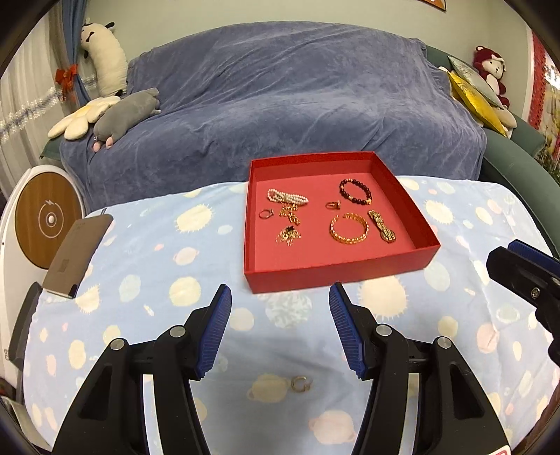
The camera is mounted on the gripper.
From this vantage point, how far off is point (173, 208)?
approx. 371 mm

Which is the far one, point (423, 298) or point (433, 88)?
point (433, 88)

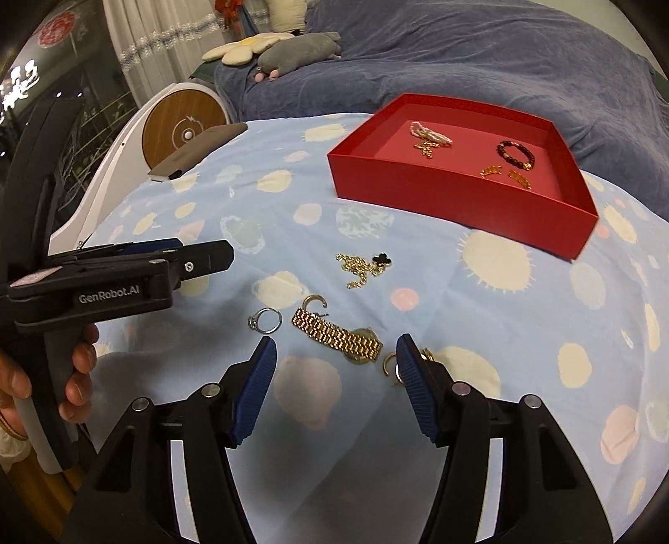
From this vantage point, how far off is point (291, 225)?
approx. 235 mm

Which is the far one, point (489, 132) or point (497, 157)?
point (489, 132)

